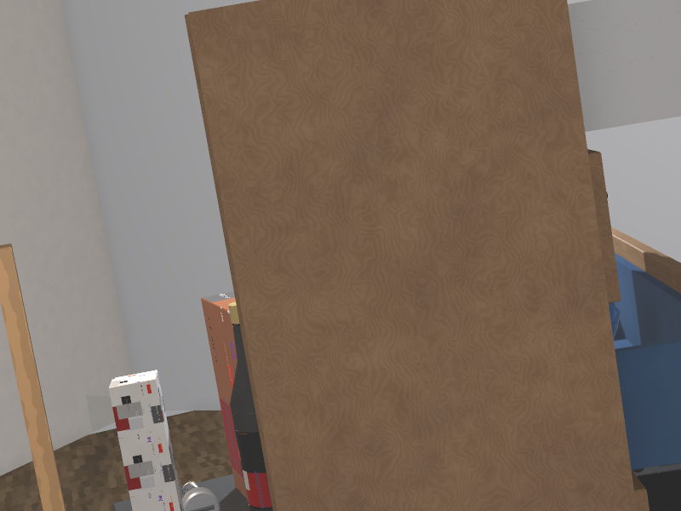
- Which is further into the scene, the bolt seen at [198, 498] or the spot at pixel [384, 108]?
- the bolt seen at [198, 498]
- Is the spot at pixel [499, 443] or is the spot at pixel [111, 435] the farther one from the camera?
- the spot at pixel [111, 435]
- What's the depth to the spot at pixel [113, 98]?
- roughly 550 cm
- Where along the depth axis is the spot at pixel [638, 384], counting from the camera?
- roughly 76 cm
